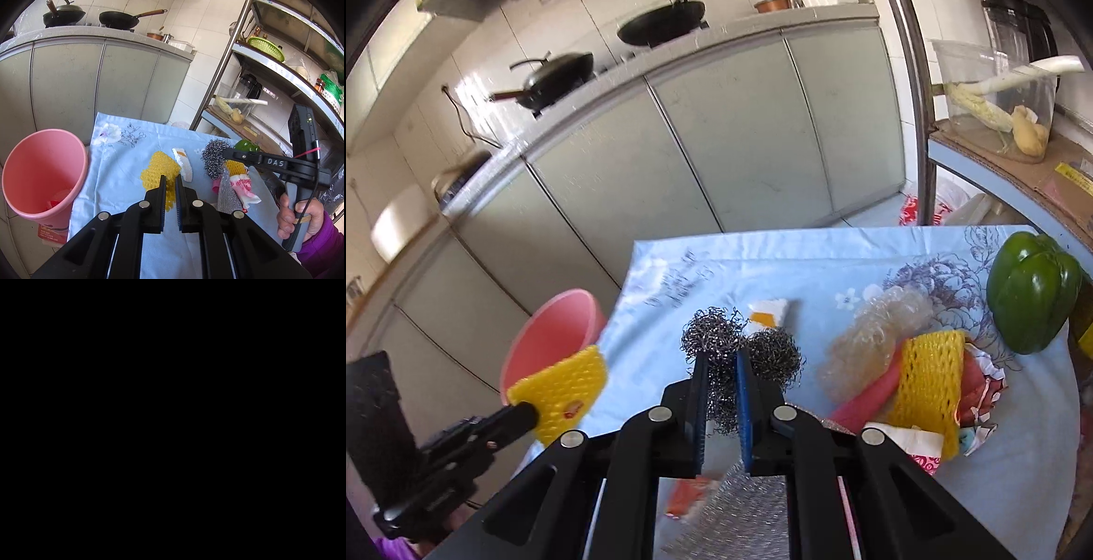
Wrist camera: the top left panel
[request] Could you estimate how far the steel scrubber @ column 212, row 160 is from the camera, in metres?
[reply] I'd estimate 0.218 metres.
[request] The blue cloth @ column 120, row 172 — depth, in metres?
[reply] Looks like 0.238 metres.
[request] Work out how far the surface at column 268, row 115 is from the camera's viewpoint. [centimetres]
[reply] It's roughly 73.2 centimetres from the lens.
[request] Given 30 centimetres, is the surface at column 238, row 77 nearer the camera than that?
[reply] No.
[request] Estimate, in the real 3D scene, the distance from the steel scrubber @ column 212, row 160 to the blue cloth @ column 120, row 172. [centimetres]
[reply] Close to 17.1 centimetres.
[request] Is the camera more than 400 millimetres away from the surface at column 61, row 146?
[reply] No.
